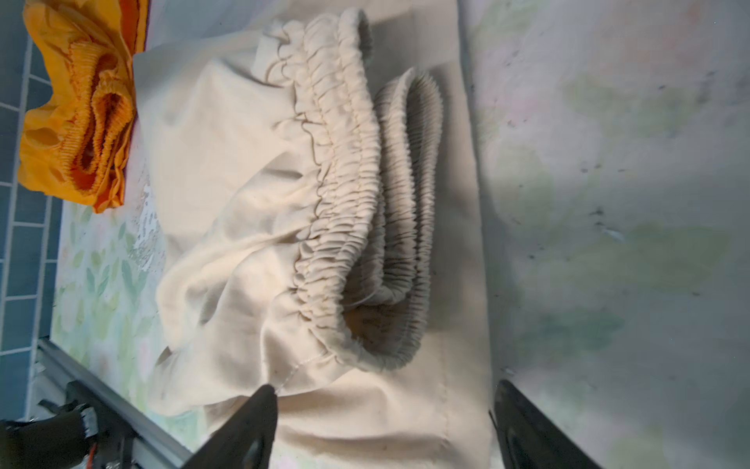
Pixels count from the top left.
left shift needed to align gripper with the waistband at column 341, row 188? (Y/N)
Y.
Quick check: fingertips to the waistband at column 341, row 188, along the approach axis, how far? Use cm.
5.8
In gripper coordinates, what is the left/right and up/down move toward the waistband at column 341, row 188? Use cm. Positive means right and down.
(-1.6, -5.3)
